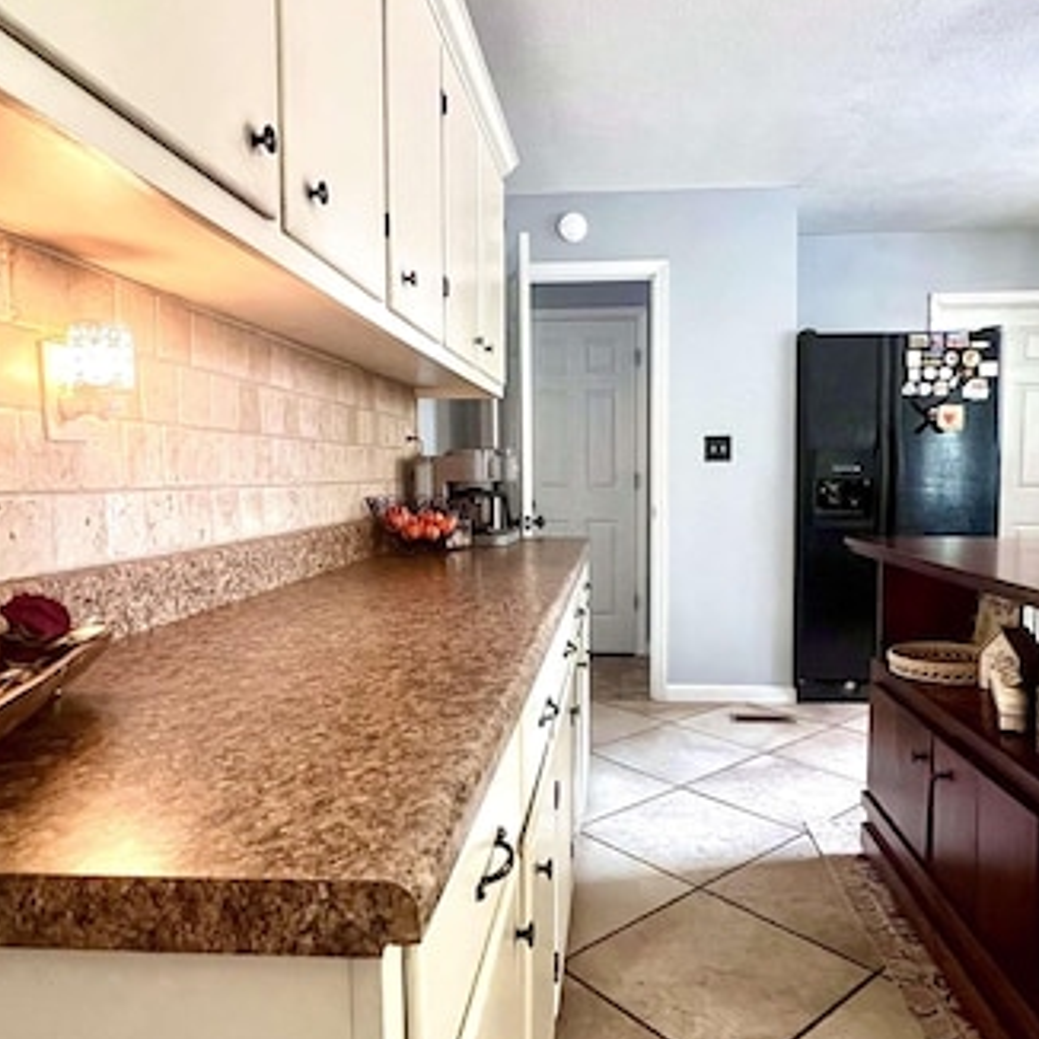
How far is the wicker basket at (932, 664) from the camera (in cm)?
193.2
